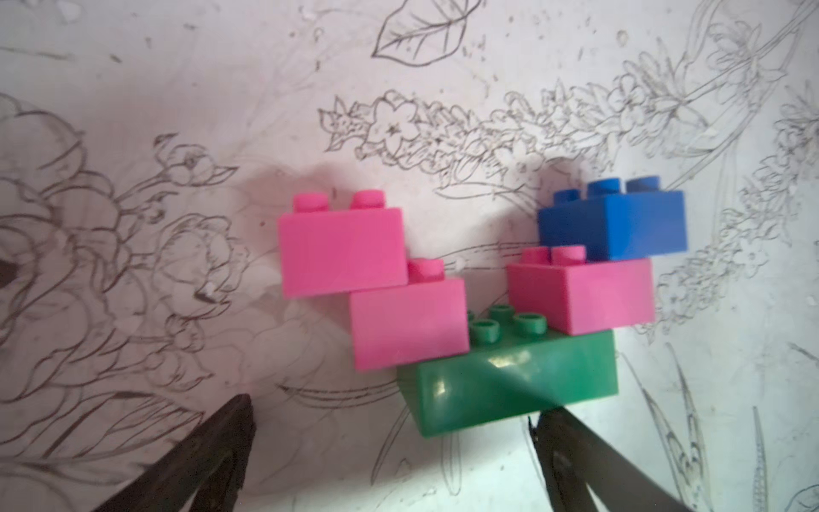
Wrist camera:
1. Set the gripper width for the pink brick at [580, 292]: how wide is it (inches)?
1.0 in.
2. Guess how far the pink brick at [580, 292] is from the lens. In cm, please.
8.6 cm.
